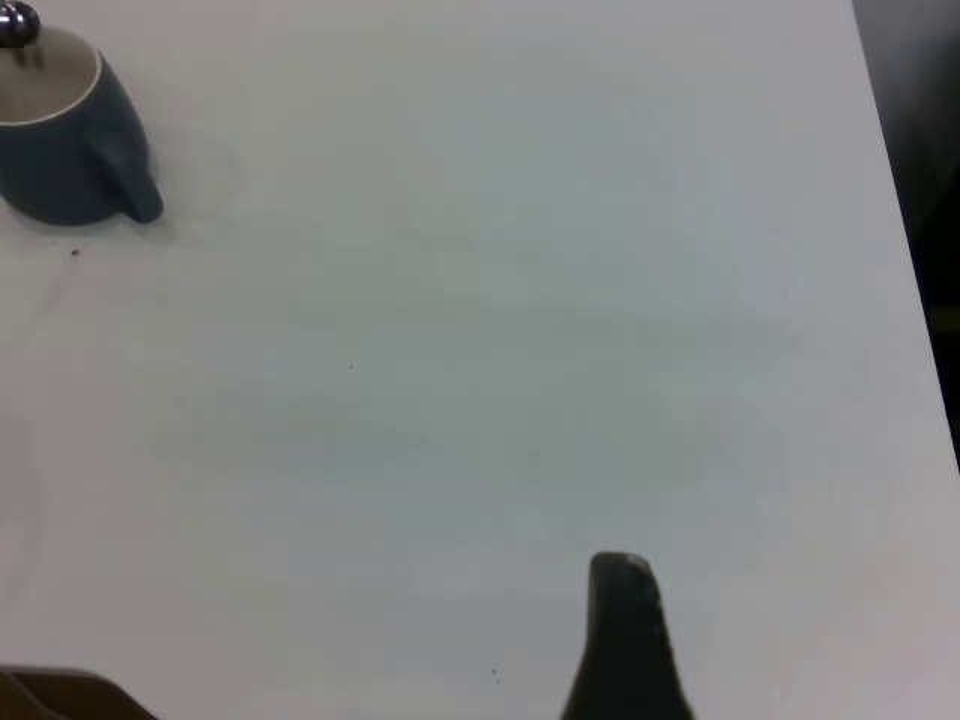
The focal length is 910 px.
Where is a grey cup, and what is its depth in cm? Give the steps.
Location: (60, 150)
Opposite edges: (81, 39), (81, 224)
Span in the image = 224 - 39 = 185 px
Real span ~ 10.9 cm
Depth = focal length * real span / span in the image = 910 * 10.9 / 185 = 53.6 cm
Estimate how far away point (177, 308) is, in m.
0.54
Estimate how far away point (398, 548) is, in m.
0.47
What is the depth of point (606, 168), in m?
0.60
